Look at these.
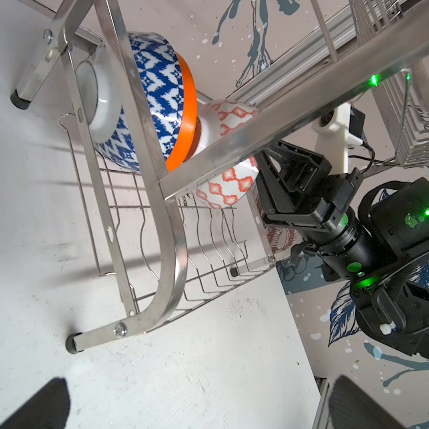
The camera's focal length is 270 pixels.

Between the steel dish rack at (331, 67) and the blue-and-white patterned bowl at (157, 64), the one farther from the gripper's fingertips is the blue-and-white patterned bowl.
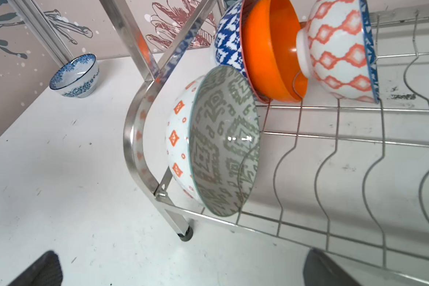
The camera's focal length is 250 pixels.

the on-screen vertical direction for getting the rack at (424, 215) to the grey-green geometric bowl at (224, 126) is up
